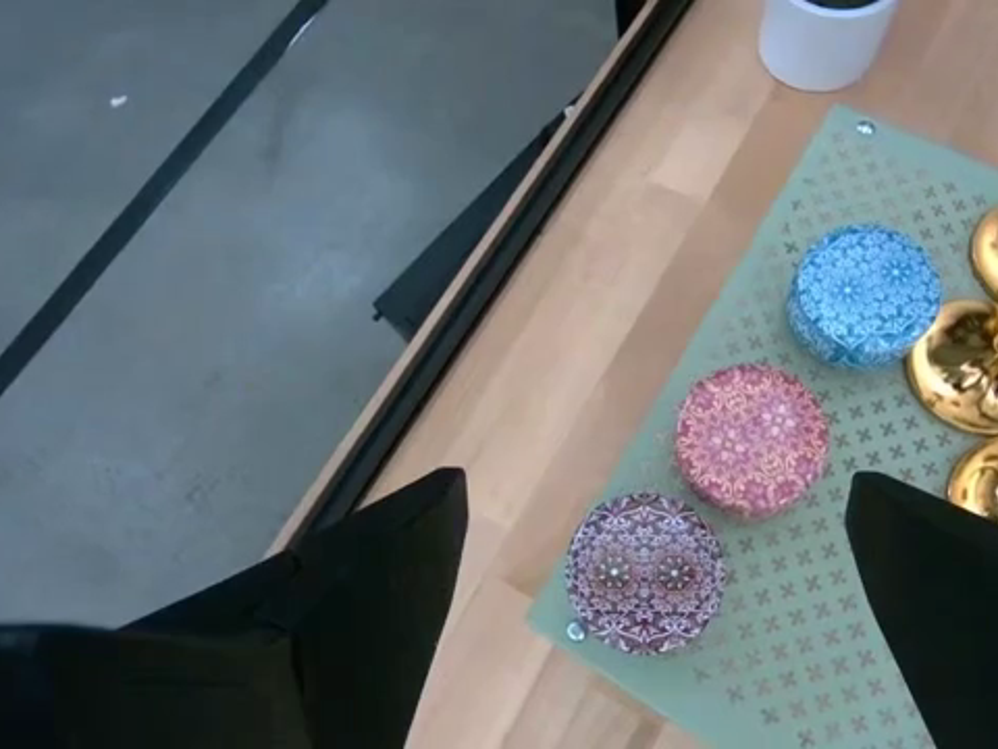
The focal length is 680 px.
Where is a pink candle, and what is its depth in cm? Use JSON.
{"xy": [753, 433], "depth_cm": 27.9}
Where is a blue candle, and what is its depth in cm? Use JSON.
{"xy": [865, 292], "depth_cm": 29.6}
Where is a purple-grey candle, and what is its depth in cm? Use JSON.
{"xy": [645, 566], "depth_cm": 26.5}
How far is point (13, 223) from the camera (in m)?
1.616
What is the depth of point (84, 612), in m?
1.300
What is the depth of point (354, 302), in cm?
149.6
